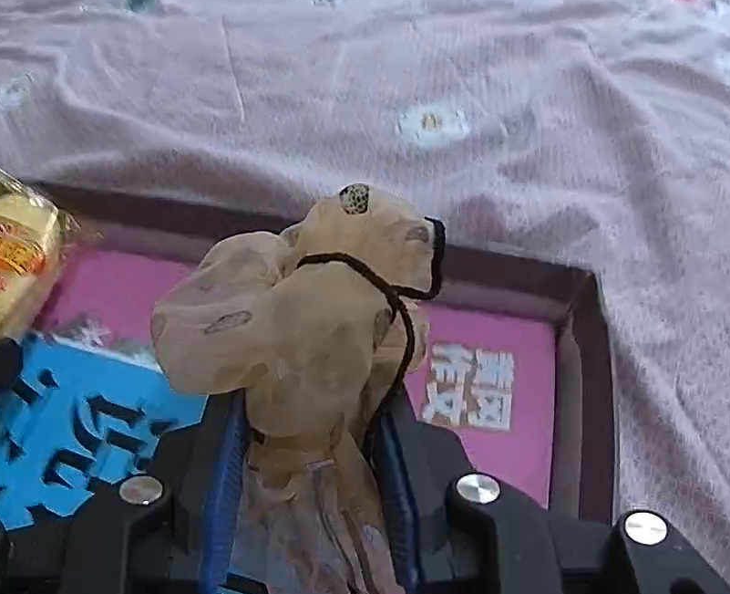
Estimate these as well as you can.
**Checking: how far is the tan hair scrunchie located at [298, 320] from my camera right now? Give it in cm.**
approx. 10.3 cm

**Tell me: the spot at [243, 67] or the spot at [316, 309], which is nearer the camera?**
the spot at [316, 309]

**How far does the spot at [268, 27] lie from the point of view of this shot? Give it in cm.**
approx. 34.0 cm

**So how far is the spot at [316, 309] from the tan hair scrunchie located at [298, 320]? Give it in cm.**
approx. 0.4 cm

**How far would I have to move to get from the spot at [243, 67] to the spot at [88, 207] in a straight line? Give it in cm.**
approx. 14.3 cm

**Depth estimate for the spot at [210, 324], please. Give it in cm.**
approx. 11.1 cm

